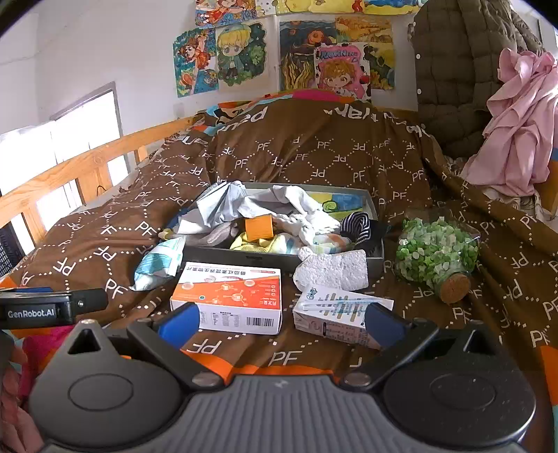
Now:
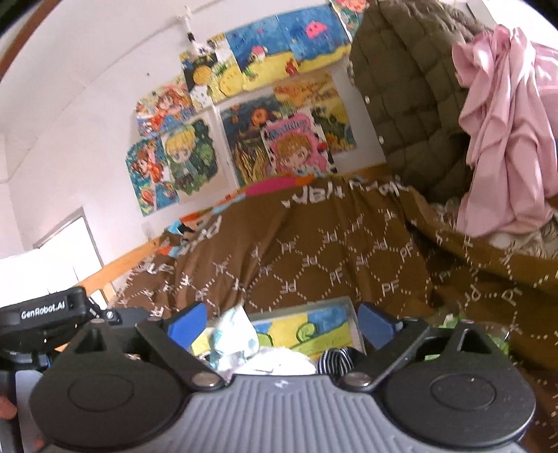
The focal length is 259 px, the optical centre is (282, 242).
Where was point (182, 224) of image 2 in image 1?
[219, 109]
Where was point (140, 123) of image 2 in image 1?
[198, 13]
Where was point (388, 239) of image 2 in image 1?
[405, 163]
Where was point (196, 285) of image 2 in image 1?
[236, 155]
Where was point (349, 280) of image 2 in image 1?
[369, 181]
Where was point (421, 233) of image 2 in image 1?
[431, 170]
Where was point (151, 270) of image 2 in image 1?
[185, 141]
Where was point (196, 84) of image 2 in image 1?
out of view
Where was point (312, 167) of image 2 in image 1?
[350, 92]
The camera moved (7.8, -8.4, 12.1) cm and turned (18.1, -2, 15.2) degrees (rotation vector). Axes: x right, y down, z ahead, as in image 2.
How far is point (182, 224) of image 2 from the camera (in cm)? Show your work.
Same point in image 1: (219, 109)
Lens distortion: too large to triangulate
Estimated depth ~ 103.2 cm
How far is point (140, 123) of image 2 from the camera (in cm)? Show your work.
Same point in image 1: (198, 13)
Lens distortion: too large to triangulate
Estimated depth ~ 106.9 cm
